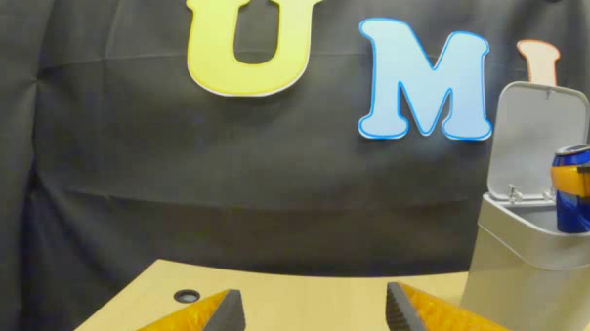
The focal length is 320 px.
Question: Is it more than 70 centimeters from the camera to the surface at <495, 267>?
Answer: nope

Question: I'm checking: the surface at <69, 183> further than 32 centimeters from the camera?
Answer: yep

Question: As seen in the photo, which lies farther from the camera: the surface at <63, 320> or the surface at <533, 198>?
Answer: surface at <63, 320>

Question: What's the distance from my viewpoint to the surface at <396, 274> (cm)?
Answer: 76.6

Question: Estimate the camera's range to the surface at <186, 113>. In cm, please.
Answer: 72.0

